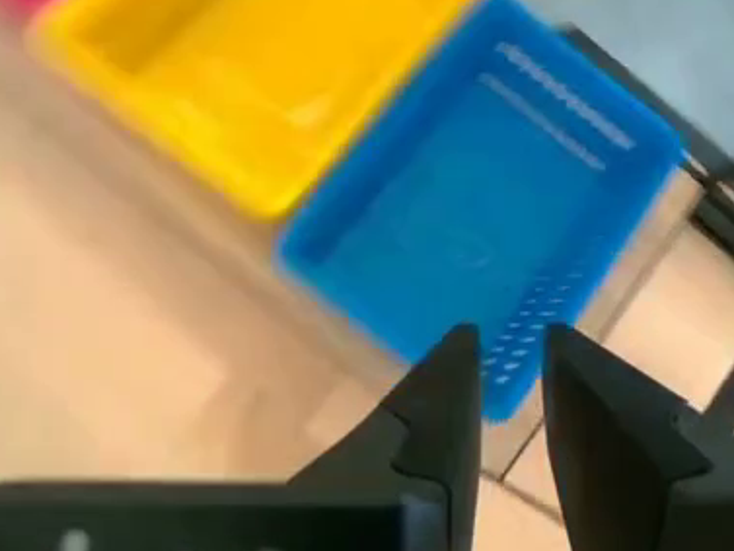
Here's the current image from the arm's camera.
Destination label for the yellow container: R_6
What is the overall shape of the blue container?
Rectangular with rounded corners
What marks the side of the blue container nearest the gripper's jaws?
It has rows of small, light-coloured slots or holes.
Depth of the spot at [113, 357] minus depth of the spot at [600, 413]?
26.7 centimeters
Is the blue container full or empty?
The blue container looks empty.
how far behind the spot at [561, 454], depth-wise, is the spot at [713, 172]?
24.8 centimeters
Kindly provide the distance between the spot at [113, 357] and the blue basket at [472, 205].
20.0 centimeters
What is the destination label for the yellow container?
R_6
